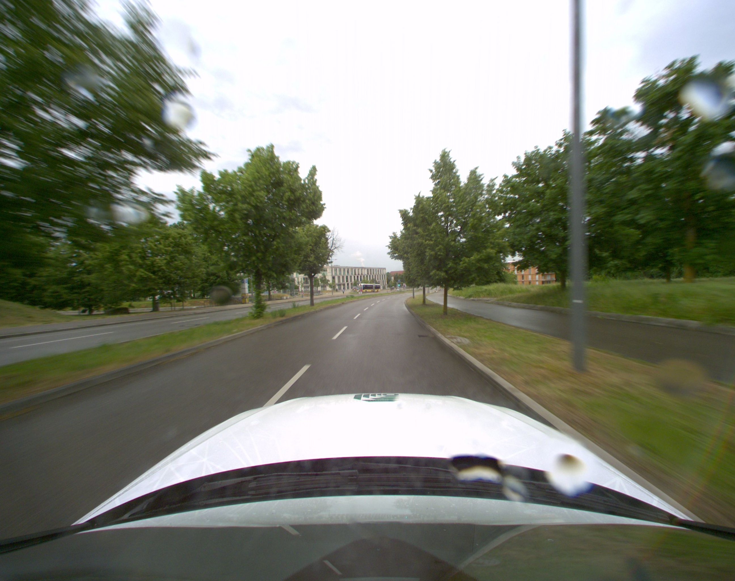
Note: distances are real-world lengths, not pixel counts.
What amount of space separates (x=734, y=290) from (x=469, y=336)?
6.76 metres

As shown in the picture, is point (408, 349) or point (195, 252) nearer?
point (408, 349)

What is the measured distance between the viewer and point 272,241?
13899 millimetres

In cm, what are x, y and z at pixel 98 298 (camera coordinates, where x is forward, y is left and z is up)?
(2546, 2537, -85)

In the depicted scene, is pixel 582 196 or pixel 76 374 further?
pixel 76 374

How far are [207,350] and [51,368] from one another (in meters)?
2.66

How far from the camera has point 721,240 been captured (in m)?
9.17

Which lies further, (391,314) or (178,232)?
(178,232)

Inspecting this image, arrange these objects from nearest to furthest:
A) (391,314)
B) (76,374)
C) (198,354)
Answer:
(76,374) → (198,354) → (391,314)

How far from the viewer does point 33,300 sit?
2671 cm

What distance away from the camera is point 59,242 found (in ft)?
18.0

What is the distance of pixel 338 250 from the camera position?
80.0ft

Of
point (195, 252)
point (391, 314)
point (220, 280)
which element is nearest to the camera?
point (391, 314)

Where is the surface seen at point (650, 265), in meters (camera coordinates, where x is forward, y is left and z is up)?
(22.35, -22.57, 1.90)

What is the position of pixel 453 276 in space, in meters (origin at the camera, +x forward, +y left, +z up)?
(14.33, -4.22, 0.65)

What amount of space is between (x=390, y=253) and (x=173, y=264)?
18.0 meters

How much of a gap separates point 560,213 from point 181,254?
1107 inches

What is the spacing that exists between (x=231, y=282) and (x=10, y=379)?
3690cm

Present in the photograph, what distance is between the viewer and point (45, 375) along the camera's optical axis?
181 inches

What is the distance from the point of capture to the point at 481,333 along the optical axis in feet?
27.1

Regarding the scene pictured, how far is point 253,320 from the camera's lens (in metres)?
13.5

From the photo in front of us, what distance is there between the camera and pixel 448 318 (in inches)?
487

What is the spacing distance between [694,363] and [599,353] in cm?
118
